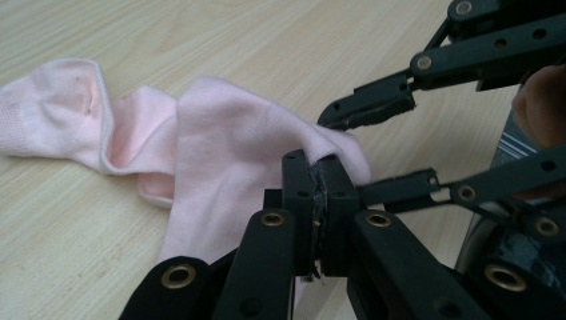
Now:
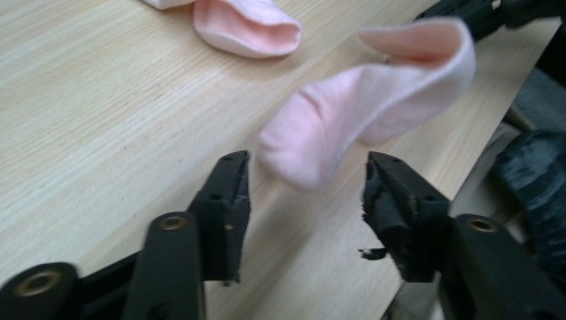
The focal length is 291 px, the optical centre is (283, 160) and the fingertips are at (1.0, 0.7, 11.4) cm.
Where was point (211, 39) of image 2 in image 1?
[154, 201]
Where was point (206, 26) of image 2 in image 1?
[149, 192]
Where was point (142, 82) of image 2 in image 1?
[87, 259]
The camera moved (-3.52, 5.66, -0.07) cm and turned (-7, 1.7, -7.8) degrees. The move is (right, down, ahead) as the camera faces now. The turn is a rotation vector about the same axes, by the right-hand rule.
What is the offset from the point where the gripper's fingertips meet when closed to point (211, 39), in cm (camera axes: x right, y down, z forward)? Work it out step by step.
Same point in image 1: (154, 201)
Lens distortion: small
Without the rotation = (154, 201) rotated by (7, -1.7, 7.8) degrees = (142, 147)
Disparity in y = 147 - 39 = 108 px
Pixels from centre = 147 - 160 = -13 px
Depth = (focal length × move down - pixels from centre × move ahead) / disparity = (291 × 5.66 - (-13) × (-0.07)) / 108 = (1647.06 - 0.91) / 108 = 1646.15 / 108 = 15.2 cm
Right of the camera = (x - centre x) × depth / focal length = (211 - 283) × 15.2 / 291 = -3.8 cm
Down from the camera = (y - centre y) × depth / focal length = (39 - 160) × 15.2 / 291 = -6.3 cm
Offset = (right, down, depth) - fingertips = (-3.8, -6.3, 15.2) - (1.0, 0.7, 11.4) = (-4.8, -7.0, 3.8) cm
Between the fingers? no
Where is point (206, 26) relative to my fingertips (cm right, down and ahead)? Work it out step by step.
Same point in image 1: (149, 192)
Lens distortion: small
Without the rotation = (149, 192) rotated by (7, -1.7, 7.8) degrees = (138, 137)
Disparity in y = 137 - 26 = 111 px
Pixels from centre = 137 - 160 = -23 px
Depth = (focal length × move down - pixels from centre × move ahead) / disparity = (291 × 5.66 - (-23) × (-0.07)) / 111 = (1647.06 - 1.61) / 111 = 1645.45 / 111 = 14.8 cm
Right of the camera = (x - centre x) × depth / focal length = (206 - 283) × 14.8 / 291 = -3.9 cm
Down from the camera = (y - centre y) × depth / focal length = (26 - 160) × 14.8 / 291 = -6.8 cm
Offset = (right, down, depth) - fingertips = (-3.9, -6.8, 14.8) - (1.0, 0.7, 11.4) = (-4.9, -7.5, 3.4) cm
Between the fingers? no
